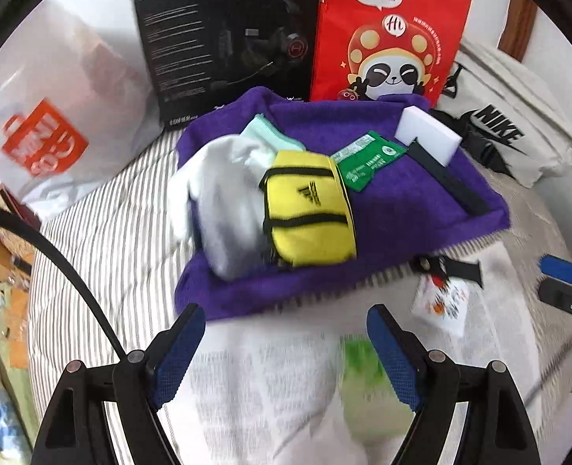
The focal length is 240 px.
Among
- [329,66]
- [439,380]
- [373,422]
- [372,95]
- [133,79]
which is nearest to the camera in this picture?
[439,380]

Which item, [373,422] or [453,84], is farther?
[453,84]

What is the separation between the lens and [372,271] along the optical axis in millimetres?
182

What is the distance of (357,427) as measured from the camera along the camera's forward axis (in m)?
0.111

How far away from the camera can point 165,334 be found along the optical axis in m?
0.080

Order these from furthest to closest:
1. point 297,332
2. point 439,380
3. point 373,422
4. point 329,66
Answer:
1. point 329,66
2. point 297,332
3. point 373,422
4. point 439,380

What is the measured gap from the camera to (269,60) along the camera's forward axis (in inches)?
9.60

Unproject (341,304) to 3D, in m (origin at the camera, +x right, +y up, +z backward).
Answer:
(0.044, -0.057, -0.182)

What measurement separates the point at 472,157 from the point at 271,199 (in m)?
0.365

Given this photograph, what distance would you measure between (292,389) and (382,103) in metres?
0.350

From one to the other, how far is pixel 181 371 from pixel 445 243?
0.233 metres

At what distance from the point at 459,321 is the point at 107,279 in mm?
341

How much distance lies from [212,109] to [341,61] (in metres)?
0.184

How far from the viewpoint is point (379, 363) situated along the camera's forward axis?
13.6cm

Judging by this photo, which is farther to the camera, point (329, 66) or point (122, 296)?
point (329, 66)

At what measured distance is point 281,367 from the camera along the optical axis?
0.156 metres

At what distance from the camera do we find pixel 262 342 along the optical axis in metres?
0.166

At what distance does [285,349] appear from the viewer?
0.163 metres

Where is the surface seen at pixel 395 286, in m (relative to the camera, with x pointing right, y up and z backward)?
(0.095, -0.046, -0.190)

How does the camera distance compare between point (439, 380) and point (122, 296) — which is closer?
point (439, 380)

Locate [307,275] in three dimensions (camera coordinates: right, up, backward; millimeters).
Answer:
(14, -28, -158)

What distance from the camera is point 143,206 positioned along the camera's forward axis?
0.758ft

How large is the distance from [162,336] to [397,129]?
1.108ft
